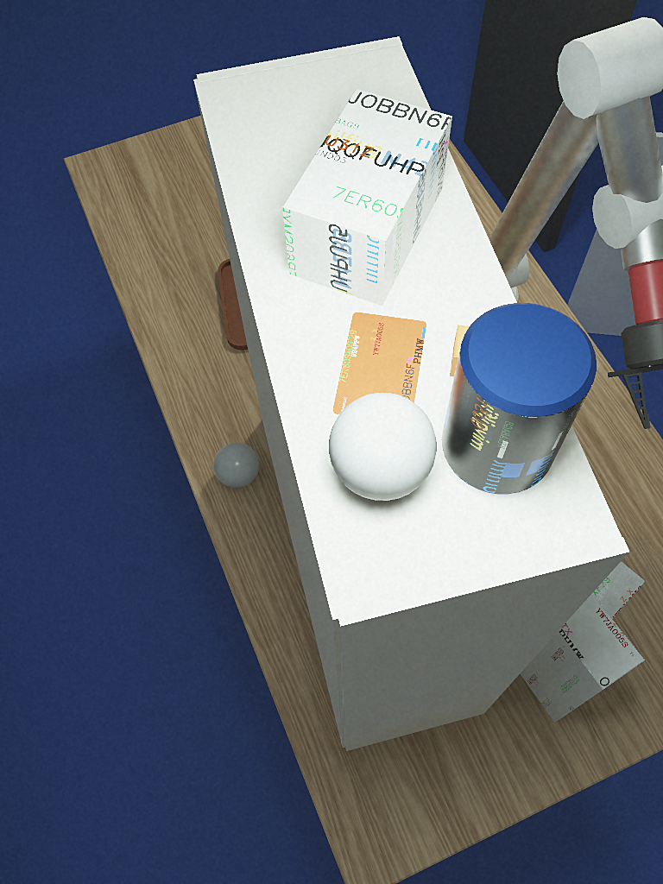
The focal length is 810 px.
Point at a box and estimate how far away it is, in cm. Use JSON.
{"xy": [366, 195], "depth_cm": 54.6}
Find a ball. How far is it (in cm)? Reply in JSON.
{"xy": [382, 446], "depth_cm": 46.8}
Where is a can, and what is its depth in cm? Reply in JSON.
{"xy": [515, 395], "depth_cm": 42.8}
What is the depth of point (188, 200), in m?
1.471
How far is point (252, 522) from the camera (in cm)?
118.0
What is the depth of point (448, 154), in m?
0.660
